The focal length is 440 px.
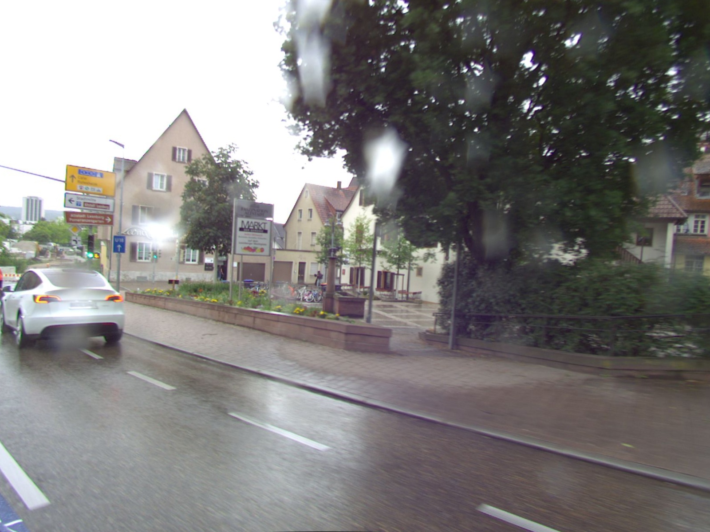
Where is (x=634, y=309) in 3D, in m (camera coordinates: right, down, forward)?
(4.17, 0.63, 6.89)

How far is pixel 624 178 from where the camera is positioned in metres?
8.33

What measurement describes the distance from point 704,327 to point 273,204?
11.8 metres

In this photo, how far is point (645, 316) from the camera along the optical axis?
6685mm

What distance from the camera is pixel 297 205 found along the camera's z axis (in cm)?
5312

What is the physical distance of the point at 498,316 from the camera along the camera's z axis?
31.8 ft

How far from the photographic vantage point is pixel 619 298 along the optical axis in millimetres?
7472

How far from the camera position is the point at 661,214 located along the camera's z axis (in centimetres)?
872

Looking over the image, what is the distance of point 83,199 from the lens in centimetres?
1996

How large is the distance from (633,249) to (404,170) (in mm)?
4819

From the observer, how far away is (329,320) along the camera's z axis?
9.86m

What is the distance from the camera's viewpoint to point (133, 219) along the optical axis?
37992 millimetres

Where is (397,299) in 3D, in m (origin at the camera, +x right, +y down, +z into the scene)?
(2.58, 2.00, 27.63)

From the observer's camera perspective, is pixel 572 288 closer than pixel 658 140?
Yes

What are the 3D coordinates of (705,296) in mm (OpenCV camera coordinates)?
(4746, 405, 6326)

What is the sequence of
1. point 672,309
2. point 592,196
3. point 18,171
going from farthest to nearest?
1. point 18,171
2. point 592,196
3. point 672,309

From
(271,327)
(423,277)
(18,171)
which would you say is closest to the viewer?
(271,327)

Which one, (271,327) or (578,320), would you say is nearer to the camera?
(578,320)

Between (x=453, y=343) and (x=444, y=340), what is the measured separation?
0.71 m

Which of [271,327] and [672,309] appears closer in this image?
[672,309]

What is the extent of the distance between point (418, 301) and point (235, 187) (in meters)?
14.7

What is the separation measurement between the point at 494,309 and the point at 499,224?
7.15 feet

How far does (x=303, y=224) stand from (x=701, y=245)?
36.2 m
